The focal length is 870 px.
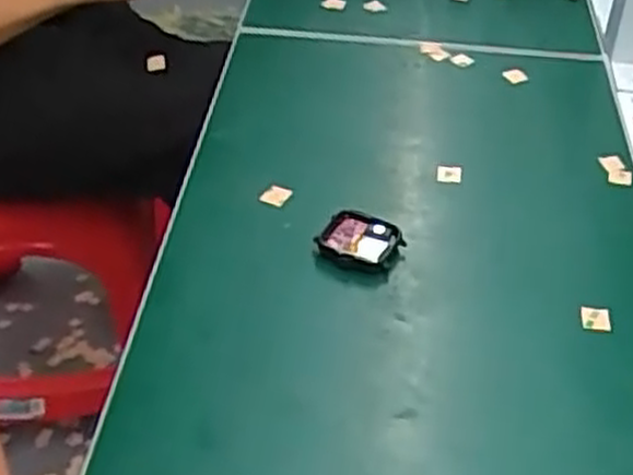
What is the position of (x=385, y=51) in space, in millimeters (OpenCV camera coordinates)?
(54, -148, 684)

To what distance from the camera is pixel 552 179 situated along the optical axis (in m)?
0.578

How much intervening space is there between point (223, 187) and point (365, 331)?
0.154 m

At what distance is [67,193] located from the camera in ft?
3.329

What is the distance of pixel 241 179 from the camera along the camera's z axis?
1.881 ft

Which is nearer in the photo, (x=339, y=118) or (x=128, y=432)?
(x=128, y=432)

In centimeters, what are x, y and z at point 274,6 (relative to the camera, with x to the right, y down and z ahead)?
(-3.5, -19.8, 74.5)

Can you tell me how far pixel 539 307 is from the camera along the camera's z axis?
49.3 centimetres

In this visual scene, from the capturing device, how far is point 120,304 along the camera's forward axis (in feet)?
3.592

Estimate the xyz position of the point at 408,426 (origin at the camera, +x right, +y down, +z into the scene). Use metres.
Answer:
(0.046, 0.093, 0.432)

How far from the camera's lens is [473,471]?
16.22 inches

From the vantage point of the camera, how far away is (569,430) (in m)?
0.427

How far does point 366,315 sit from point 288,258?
0.067 meters

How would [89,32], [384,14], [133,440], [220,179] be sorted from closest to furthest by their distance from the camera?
[133,440] → [220,179] → [384,14] → [89,32]

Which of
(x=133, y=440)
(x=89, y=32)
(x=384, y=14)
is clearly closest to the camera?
(x=133, y=440)

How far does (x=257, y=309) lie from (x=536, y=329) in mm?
156

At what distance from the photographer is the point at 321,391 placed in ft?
1.462

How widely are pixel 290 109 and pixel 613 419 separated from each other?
0.322 m

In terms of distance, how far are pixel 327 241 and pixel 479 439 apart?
0.152 metres

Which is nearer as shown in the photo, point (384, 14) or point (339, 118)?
point (339, 118)

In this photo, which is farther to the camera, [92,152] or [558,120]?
[92,152]

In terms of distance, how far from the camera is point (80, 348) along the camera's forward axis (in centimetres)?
139.0

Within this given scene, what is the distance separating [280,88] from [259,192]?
0.125m
